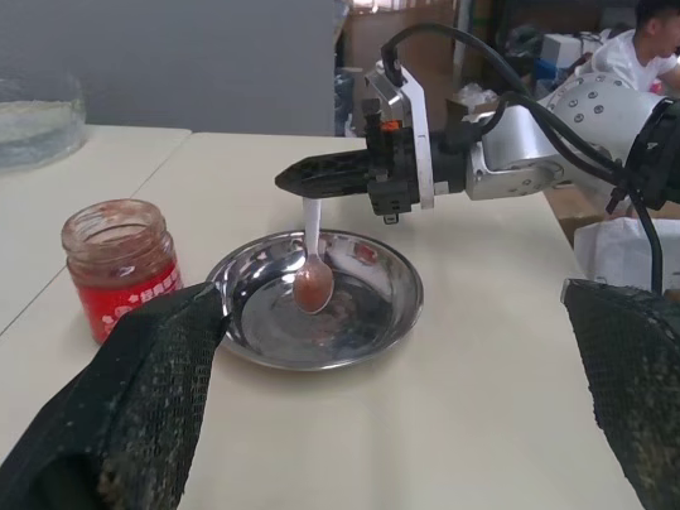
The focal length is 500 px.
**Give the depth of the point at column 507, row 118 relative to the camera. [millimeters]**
About 317mm.

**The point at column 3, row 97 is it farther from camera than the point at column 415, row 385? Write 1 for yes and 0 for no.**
1

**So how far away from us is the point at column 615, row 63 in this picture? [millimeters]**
The depth is 1478mm.

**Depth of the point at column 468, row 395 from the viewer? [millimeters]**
About 280mm.

